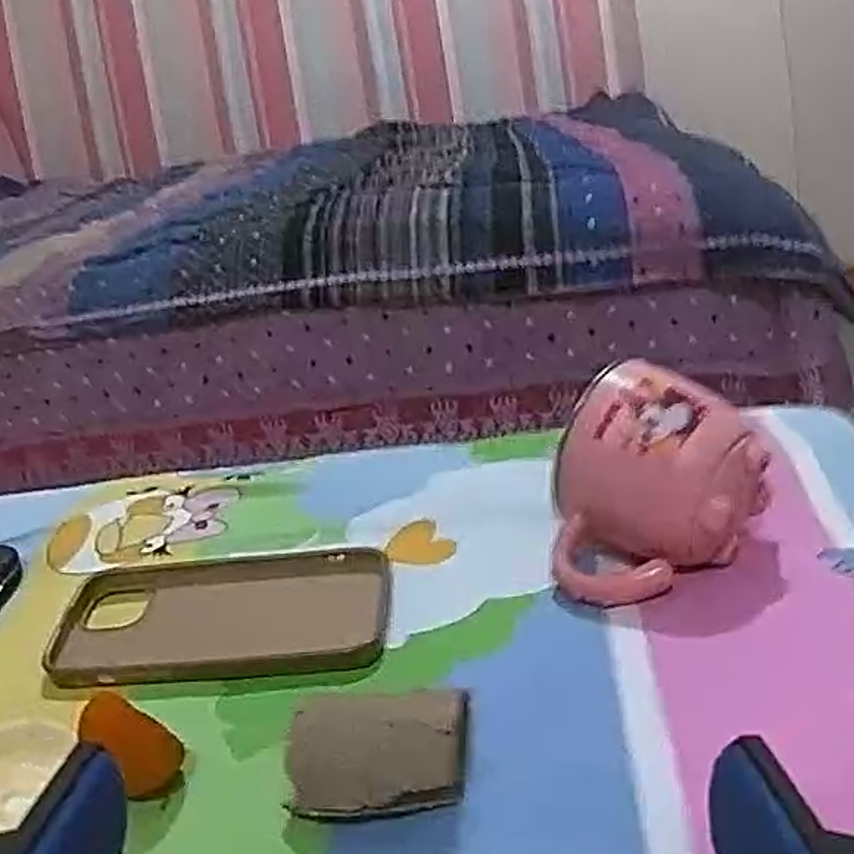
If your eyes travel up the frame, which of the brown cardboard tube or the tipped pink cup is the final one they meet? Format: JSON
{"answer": "the tipped pink cup"}

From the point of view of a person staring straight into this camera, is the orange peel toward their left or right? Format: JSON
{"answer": "right"}

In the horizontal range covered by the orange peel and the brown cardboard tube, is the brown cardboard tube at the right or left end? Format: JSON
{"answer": "right"}

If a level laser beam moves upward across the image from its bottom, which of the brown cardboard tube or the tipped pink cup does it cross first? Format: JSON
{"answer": "the brown cardboard tube"}

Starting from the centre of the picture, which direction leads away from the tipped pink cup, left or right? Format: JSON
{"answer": "left"}

